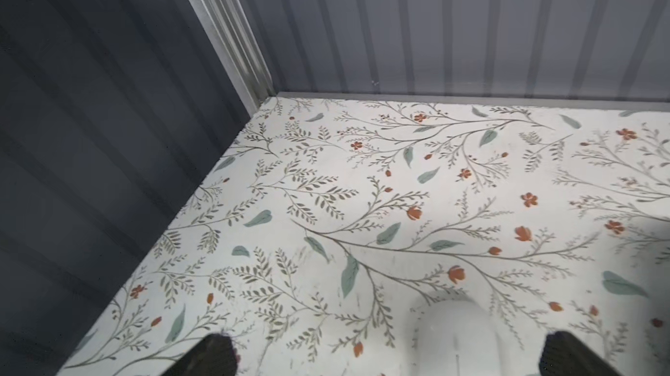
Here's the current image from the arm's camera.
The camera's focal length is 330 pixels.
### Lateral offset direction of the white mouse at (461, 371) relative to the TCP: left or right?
Easy: right.

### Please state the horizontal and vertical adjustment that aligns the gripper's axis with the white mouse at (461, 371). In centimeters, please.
Go 5.1 cm to the right and 12.5 cm down.

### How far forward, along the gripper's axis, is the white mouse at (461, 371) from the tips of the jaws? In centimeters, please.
Approx. 7.3 cm.

